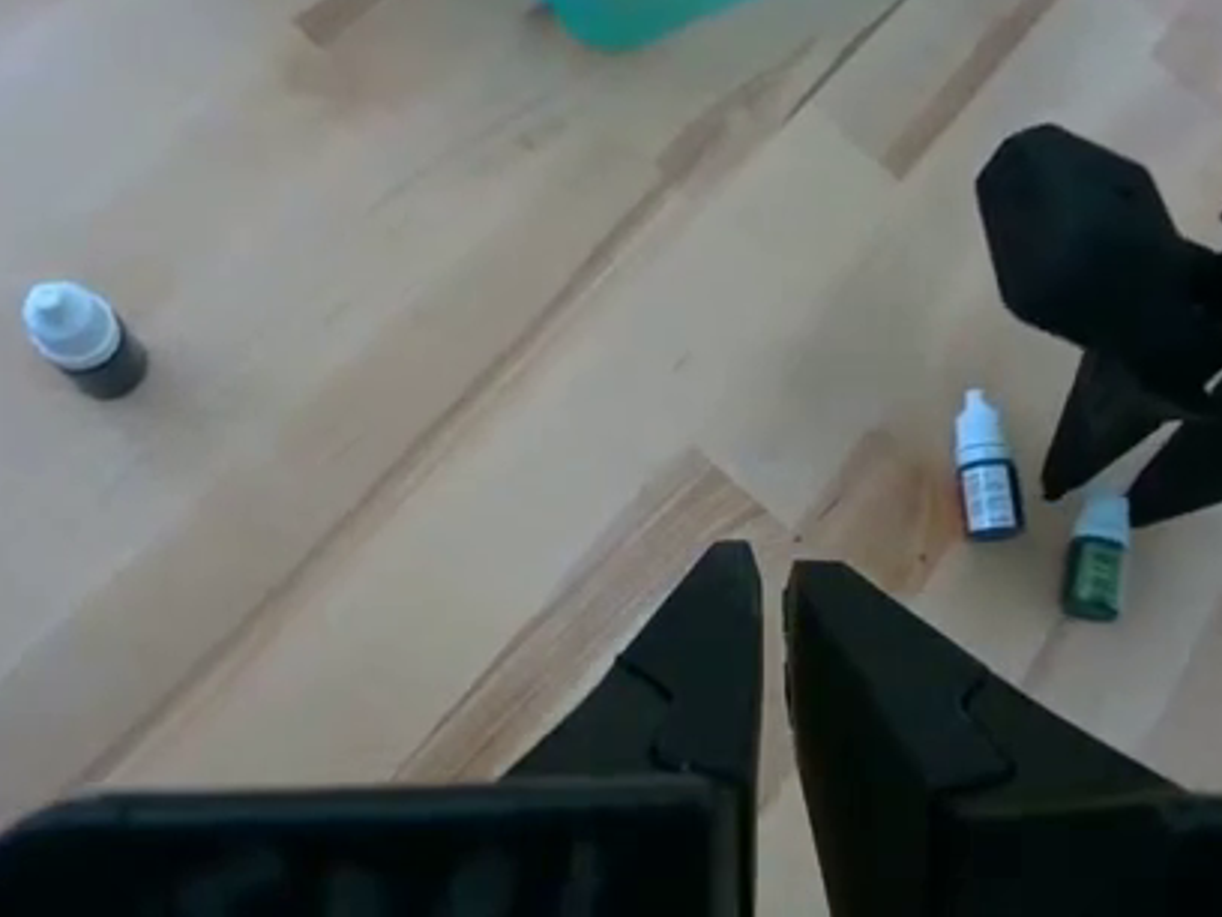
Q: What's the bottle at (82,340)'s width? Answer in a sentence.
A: The span of the bottle at (82,340) from edge to edge is 0.7 in.
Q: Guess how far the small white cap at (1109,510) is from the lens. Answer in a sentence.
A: The small white cap at (1109,510) lies at roughly 12.3 in from the camera.
